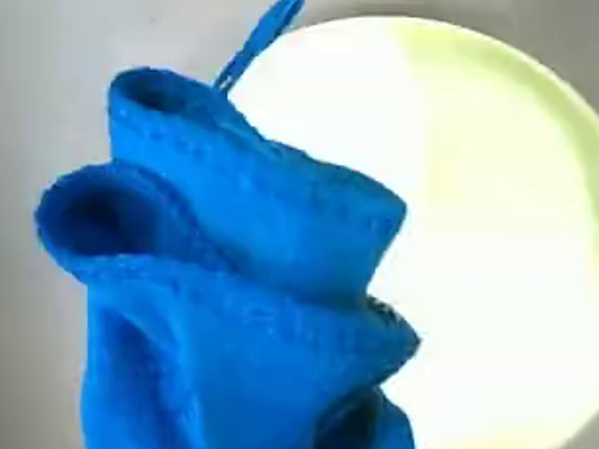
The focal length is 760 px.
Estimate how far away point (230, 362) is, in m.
0.120
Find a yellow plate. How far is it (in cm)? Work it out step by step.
Pixel: (520, 275)
Opposite edges: (375, 16), (576, 435)
Apparent size = sqrt((576 - 375)^2 + (435 - 16)^2) = 465 px
Actual size ≈ 16.7 cm
Depth = focal length * actual size / apparent size = 760 * 16.7 / 465 = 27.3 cm
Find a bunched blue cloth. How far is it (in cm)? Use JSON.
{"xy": [238, 333], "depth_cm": 11.8}
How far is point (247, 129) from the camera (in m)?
0.123
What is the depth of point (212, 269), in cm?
12.1
